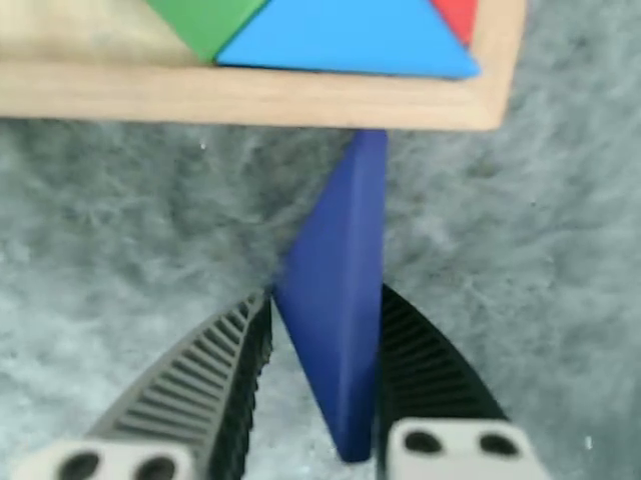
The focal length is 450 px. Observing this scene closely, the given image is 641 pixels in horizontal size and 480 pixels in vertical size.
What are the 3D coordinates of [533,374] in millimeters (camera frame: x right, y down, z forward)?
(64, 40, 136)

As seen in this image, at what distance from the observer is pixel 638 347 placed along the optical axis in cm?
13.2

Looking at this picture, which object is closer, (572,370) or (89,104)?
(89,104)

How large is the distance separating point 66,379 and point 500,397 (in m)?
0.13

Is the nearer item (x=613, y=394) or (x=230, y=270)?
(x=230, y=270)

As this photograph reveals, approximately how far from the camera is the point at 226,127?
103 millimetres

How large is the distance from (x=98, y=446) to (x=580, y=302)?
0.395 ft

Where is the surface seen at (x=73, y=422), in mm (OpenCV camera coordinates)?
(-77, 57, 142)

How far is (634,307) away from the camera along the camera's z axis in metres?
0.13

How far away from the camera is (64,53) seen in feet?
0.31

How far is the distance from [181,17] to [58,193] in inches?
2.10

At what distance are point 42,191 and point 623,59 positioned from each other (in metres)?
0.14

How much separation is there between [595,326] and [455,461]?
0.273 feet

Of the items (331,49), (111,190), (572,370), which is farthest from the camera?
(572,370)

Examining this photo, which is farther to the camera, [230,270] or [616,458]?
[616,458]

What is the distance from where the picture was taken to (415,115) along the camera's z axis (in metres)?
0.10

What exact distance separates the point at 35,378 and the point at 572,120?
16.1cm

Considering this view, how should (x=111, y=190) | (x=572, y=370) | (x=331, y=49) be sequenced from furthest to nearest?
(x=572, y=370)
(x=111, y=190)
(x=331, y=49)

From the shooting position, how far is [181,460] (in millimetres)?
69

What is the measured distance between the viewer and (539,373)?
13.6 cm

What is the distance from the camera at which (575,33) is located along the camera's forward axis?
3.74 inches

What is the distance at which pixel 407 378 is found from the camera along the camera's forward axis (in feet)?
0.30

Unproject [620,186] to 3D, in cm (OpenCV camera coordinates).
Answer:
(7.3, -1.3, 11.0)
